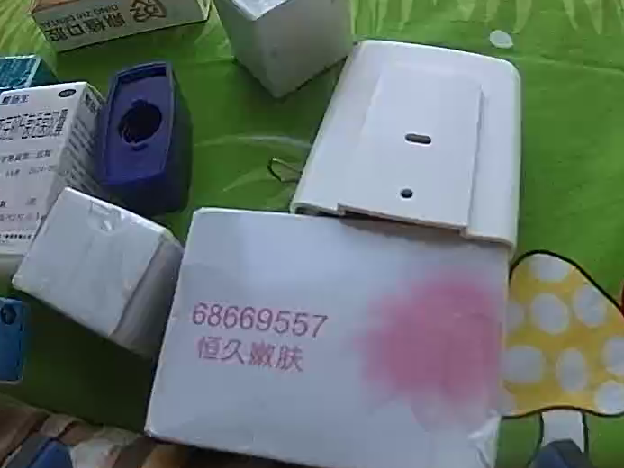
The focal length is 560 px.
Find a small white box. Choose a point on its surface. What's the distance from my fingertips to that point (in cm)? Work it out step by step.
Where the fingertips would meet: at (308, 429), depth ≈ 12.9 cm
Small white box: at (97, 264), depth ≈ 14.3 cm
Forward = object depth - fingertip depth = 14.3 - 12.9 = 1.4 cm
Right of the fingertips ≈ -5.7 cm
Down from the fingertips ≈ -4.0 cm
Distance = √(forward² + right² + down²) = √(1.4² + (-5.7)² + (-4.0)²) = 7.1 cm
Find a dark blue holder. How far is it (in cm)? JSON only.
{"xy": [142, 121], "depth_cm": 18.8}
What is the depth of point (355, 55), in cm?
18.1
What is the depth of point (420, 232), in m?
0.143
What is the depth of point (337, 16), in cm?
18.5
